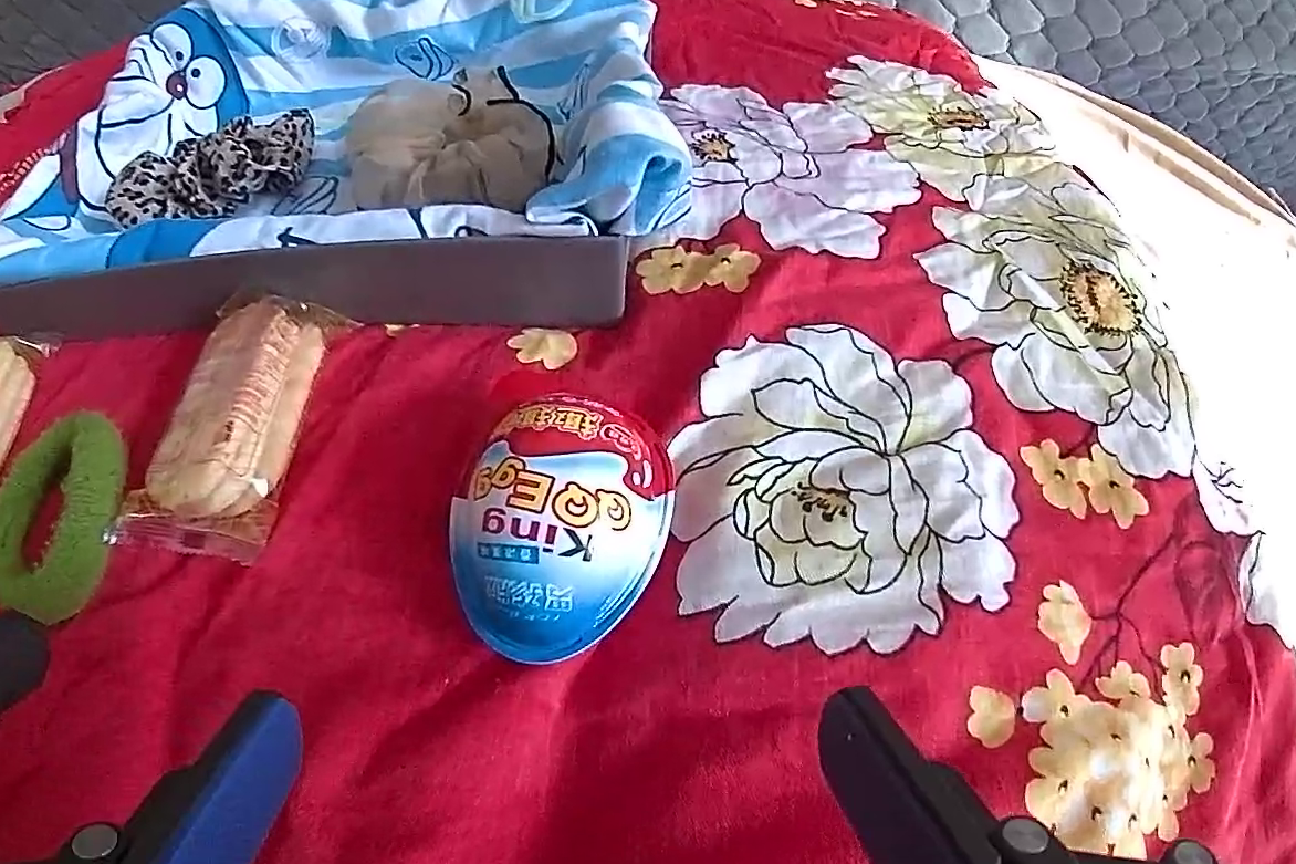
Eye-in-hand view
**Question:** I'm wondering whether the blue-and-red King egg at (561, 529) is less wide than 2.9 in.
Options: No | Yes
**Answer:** Yes

